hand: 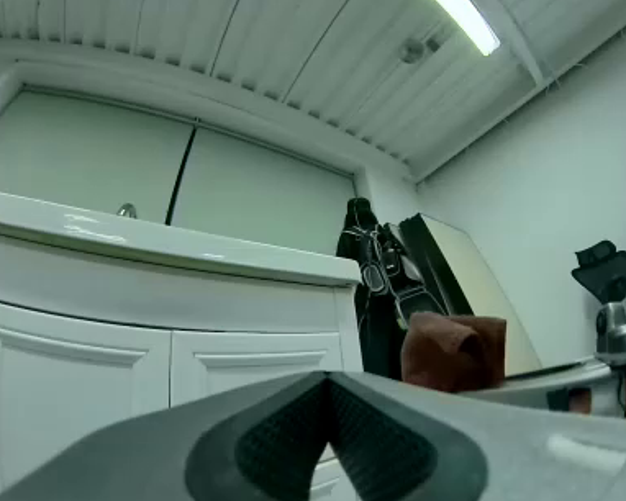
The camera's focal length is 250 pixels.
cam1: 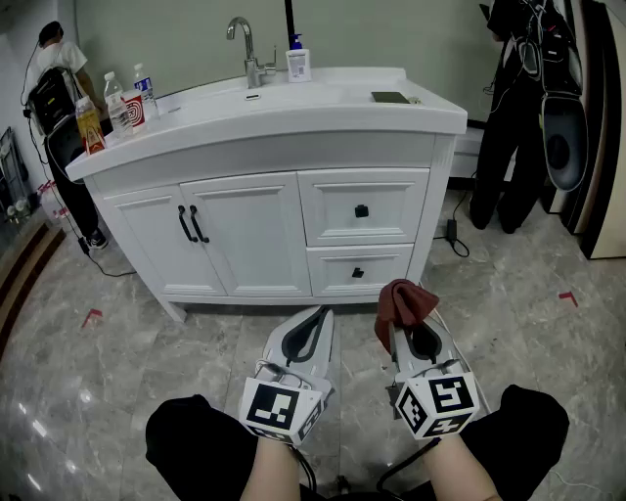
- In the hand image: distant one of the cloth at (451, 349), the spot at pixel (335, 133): The spot at pixel (335, 133)
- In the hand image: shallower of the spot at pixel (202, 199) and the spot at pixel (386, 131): The spot at pixel (202, 199)
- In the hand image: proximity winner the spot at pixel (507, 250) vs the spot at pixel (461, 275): The spot at pixel (461, 275)
